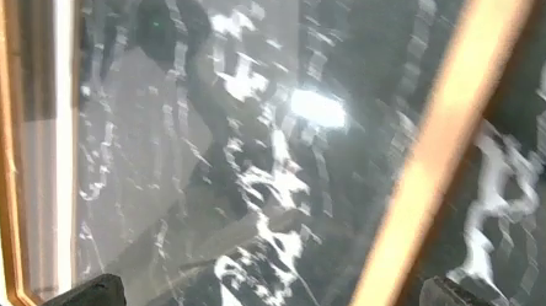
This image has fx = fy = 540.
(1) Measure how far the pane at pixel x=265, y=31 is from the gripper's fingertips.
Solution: 5.4 inches
